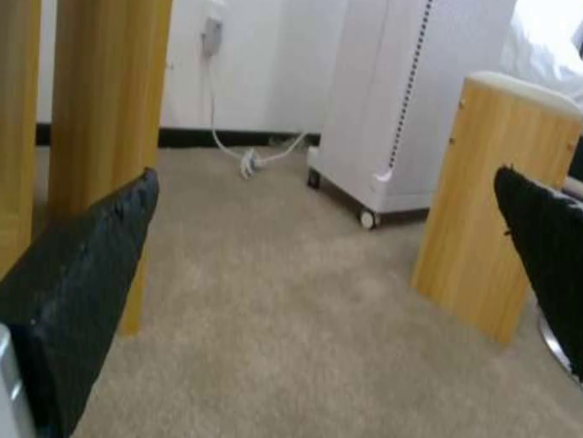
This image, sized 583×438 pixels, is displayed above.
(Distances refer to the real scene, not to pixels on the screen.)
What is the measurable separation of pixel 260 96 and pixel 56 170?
2.779 feet

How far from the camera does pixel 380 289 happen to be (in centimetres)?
94.7

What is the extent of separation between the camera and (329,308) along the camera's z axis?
82.6cm

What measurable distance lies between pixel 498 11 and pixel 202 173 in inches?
38.93

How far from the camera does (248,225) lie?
3.400 ft

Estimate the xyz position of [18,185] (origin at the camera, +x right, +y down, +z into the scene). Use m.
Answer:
(-0.406, -0.038, 0.610)

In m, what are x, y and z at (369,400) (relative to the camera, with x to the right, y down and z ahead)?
(0.121, 0.211, 0.649)

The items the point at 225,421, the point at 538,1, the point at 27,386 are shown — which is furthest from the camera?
the point at 538,1

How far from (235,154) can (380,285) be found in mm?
704

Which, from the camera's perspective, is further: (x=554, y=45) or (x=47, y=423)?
(x=554, y=45)

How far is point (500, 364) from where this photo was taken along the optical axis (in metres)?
0.83

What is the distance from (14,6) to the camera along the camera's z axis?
57.6 cm

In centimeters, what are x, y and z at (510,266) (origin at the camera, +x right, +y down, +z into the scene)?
(45.6, 7.3, 85.5)

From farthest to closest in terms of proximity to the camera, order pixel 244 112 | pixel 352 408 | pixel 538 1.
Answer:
pixel 538 1
pixel 244 112
pixel 352 408

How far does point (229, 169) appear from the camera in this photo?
4.327 feet

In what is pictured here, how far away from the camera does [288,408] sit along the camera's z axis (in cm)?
59.4

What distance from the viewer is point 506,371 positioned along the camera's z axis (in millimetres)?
810

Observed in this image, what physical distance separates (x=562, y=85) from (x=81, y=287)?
7.082 feet

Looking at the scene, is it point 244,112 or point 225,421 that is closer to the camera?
point 225,421

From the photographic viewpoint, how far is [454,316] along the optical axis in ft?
3.06

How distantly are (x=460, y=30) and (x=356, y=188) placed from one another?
0.45 m

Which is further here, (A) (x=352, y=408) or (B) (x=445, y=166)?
(B) (x=445, y=166)

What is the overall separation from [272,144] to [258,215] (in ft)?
1.87
